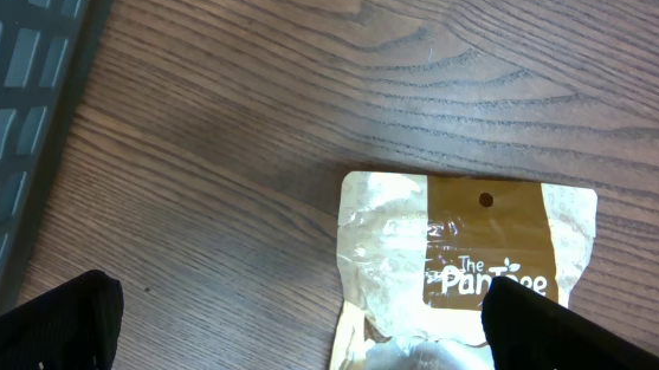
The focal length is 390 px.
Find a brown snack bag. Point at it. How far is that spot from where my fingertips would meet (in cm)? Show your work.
Where the fingertips would meet: at (292, 294), depth ~ 9.5 cm
Brown snack bag: at (439, 233), depth ~ 18.8 cm
Ahead = object depth - fingertip depth = 18.8 - 9.5 = 9.3 cm
Right of the fingertips ~ 7.1 cm
Down from the fingertips ~ 0.3 cm
Straight-line distance = sqrt(ahead**2 + right**2 + down**2) = sqrt(9.3**2 + 7.1**2 + 0.3**2) = 11.7 cm
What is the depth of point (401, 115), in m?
0.227
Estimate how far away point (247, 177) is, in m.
0.239
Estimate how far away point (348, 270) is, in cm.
19.8
